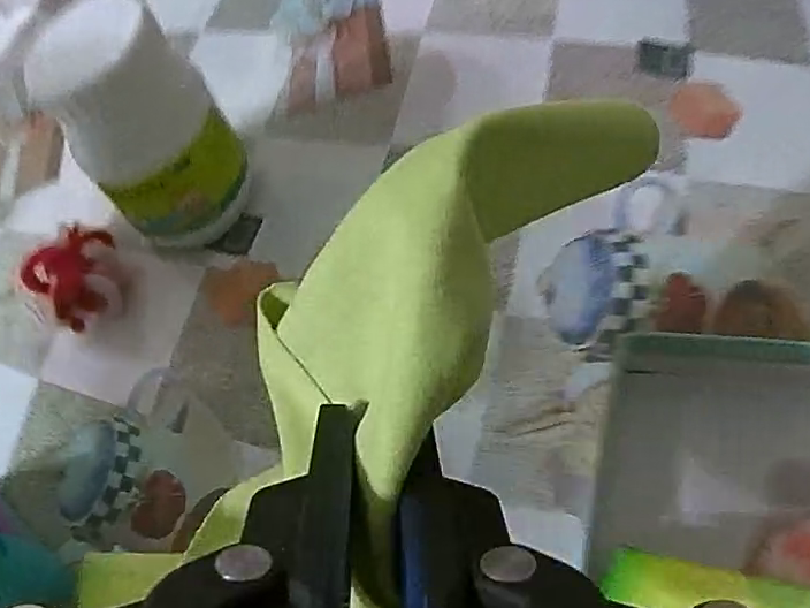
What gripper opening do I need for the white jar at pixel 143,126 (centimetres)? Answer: approx. 5.6 cm
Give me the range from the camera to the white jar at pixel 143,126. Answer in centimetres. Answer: approx. 23.6 cm
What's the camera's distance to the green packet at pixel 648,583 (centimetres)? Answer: approx. 16.9 cm
